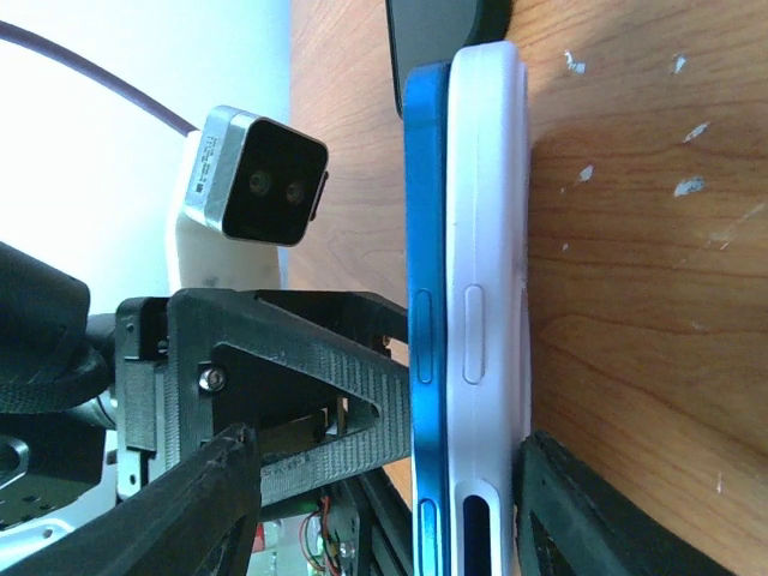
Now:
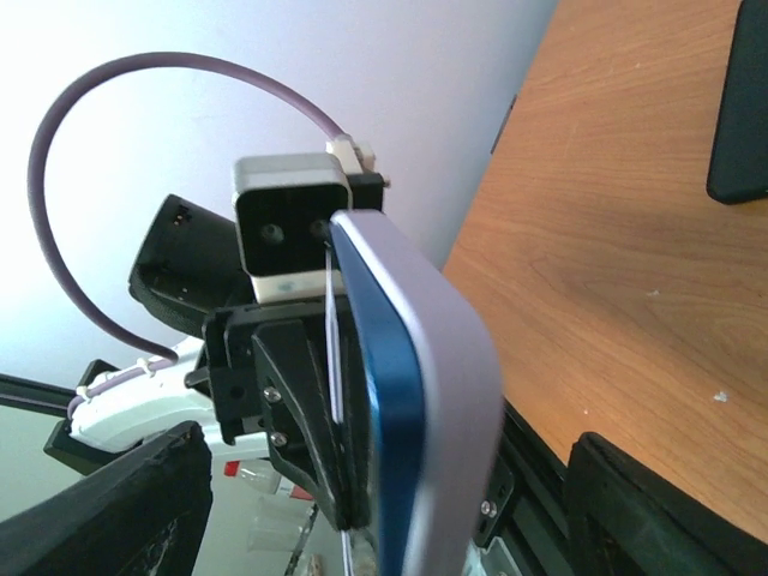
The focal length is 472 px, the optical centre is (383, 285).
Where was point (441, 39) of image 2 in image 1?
[191, 22]
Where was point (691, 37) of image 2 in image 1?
out of view
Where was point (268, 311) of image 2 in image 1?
moved
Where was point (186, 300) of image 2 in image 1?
moved
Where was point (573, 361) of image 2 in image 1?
hidden
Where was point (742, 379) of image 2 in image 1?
hidden
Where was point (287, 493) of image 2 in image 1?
hidden
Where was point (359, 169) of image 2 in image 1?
moved
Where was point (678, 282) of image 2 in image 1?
hidden
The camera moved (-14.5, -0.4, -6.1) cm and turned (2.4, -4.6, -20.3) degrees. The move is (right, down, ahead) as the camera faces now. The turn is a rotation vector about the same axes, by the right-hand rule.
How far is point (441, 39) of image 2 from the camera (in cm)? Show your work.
Match in image 1: (191, 22)
Lens distortion: small
Without the rotation = (191, 22) rotated by (-2.4, 4.6, 20.3) degrees = (331, 11)
Disparity in x = 331 - 441 = -110 px
Pixels from centre = 331 - 383 = -52 px
Depth = (focal length * move right - pixels from centre * move ahead) / disparity = (472 * (-14.5) - (-52) * (-6.1)) / (-110) = (-6844 - 317.2) / (-110) = -7161.2 / (-110) = 65.1 cm
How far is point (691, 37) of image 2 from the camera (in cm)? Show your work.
Match in image 1: out of view, so can't triangulate
Depth ≈ 34.6 cm
